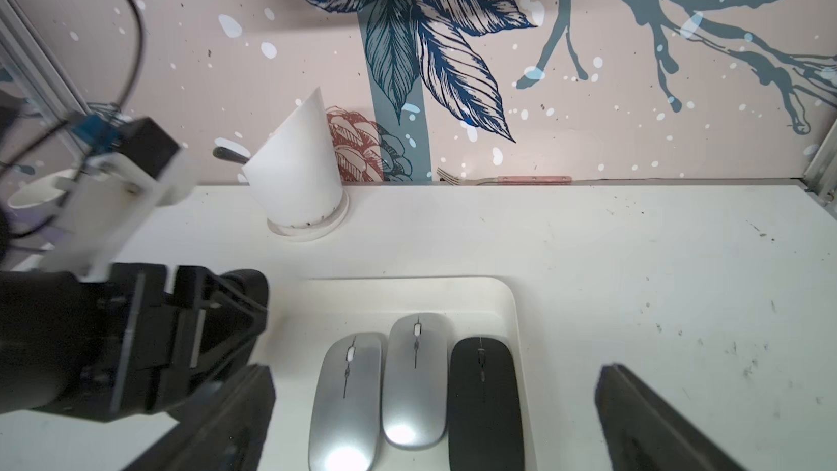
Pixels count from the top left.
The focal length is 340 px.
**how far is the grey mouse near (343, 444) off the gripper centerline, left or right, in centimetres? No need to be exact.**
left by 7 cm

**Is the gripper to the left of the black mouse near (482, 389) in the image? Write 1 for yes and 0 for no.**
1

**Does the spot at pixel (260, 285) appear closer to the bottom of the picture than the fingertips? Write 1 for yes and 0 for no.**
0

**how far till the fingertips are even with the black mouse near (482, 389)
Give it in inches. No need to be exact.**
5 in

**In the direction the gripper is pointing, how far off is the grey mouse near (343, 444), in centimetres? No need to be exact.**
10 cm

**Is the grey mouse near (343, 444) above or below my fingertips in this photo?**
below

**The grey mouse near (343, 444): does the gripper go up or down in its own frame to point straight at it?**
down

